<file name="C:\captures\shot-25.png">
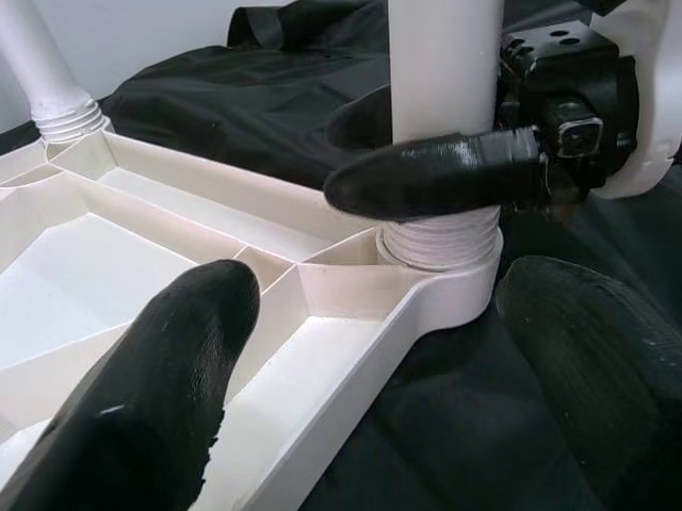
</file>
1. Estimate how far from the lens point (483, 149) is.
0.130 meters
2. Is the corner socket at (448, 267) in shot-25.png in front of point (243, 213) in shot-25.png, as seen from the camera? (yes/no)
yes
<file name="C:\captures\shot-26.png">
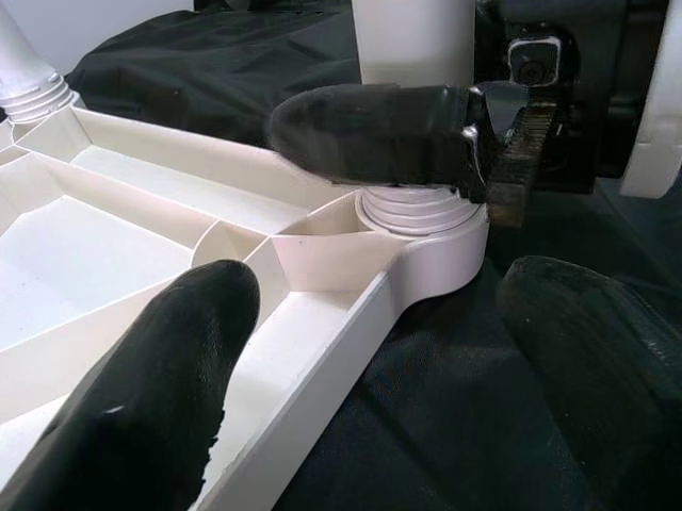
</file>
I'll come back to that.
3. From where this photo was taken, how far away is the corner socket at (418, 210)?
0.156 meters
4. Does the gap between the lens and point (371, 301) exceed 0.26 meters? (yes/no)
no
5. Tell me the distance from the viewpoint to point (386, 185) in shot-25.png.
0.135 meters
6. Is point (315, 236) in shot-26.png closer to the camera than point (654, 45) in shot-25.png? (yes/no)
no
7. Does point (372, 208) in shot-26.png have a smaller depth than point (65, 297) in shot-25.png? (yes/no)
yes
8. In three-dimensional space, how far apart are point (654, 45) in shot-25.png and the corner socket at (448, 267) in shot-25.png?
0.096 meters
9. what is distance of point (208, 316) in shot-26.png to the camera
0.073 meters
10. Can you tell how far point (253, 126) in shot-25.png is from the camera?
0.364 meters
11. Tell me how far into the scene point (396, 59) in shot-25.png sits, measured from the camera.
0.140 meters
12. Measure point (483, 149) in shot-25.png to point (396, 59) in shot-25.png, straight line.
0.041 meters
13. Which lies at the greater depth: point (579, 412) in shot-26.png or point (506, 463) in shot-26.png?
point (506, 463) in shot-26.png
